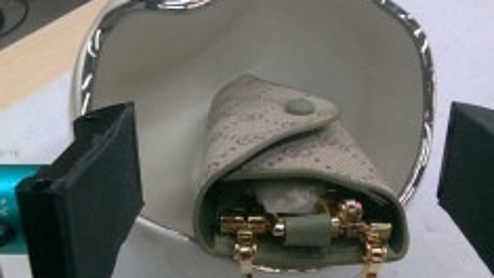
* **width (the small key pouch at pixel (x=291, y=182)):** 0.054 m
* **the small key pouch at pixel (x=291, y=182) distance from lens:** 0.132 m
